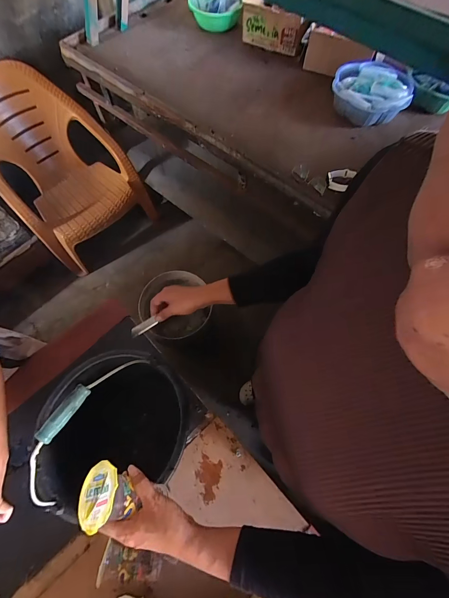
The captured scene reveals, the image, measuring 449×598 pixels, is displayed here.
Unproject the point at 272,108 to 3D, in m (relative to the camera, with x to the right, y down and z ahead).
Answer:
(0.179, -0.713, 1.086)

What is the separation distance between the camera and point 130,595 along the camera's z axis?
0.591 metres

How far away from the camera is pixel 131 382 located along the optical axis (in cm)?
72.4

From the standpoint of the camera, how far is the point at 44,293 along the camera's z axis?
167.4 cm

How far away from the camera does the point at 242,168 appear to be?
38.05 inches

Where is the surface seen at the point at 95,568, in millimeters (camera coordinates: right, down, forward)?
(-276, 575, 619)

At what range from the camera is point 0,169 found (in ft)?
4.483

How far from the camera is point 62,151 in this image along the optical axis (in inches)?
58.02

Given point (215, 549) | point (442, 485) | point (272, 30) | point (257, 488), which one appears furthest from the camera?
point (272, 30)

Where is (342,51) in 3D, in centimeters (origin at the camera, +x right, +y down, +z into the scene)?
(46.4, -97.1, 113.9)

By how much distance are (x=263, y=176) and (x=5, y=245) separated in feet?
3.889

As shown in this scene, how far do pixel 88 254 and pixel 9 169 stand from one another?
51.8 cm

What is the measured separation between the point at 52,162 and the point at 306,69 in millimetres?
1260

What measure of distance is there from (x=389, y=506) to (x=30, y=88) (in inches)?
71.91

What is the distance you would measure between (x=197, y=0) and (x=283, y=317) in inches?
57.73

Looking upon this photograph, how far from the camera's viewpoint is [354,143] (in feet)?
3.213

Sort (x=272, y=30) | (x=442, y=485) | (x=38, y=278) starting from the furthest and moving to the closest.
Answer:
(x=38, y=278)
(x=272, y=30)
(x=442, y=485)

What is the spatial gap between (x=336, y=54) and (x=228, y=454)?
4.843ft

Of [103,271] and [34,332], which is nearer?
[34,332]

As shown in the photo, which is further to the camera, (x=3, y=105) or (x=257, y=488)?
(x=3, y=105)

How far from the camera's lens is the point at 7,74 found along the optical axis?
48.54 inches

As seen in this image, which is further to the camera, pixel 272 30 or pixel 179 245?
pixel 179 245

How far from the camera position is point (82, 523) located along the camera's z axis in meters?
0.367
